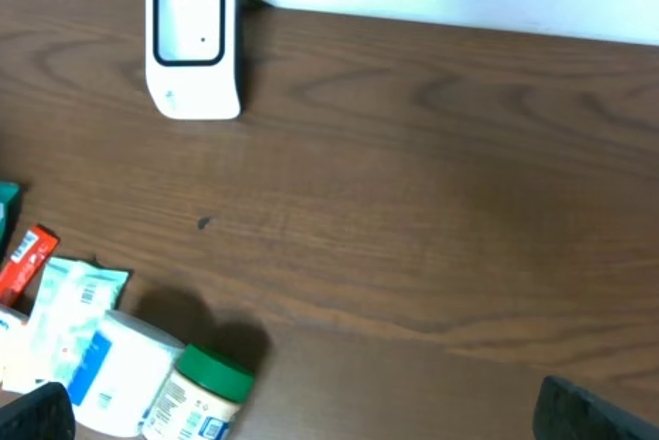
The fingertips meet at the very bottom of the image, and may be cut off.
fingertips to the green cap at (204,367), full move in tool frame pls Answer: left by 7.6 centimetres; down by 16.8 centimetres; forward by 22.8 centimetres
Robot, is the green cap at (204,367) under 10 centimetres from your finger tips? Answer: no
